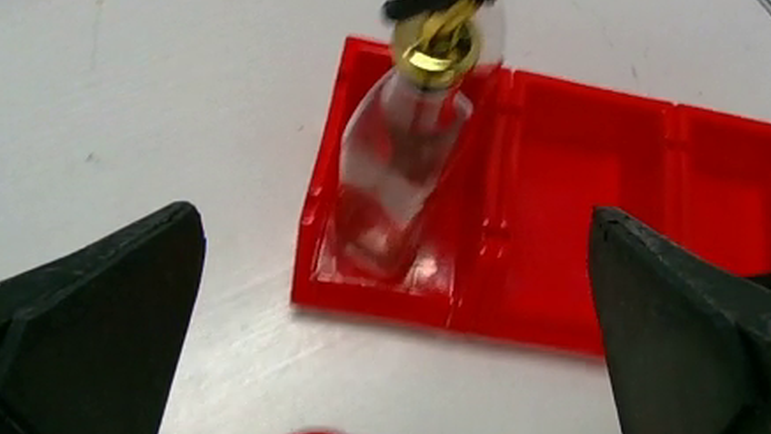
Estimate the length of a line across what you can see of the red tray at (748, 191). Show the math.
Actual span ≈ 18.5 cm
Edge pixels: (547, 351), (601, 88)
Apparent span = √((601 - 547)² + (351 - 88)²) = 268 px
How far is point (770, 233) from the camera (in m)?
0.538
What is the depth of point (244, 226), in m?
0.493
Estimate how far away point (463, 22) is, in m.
0.254
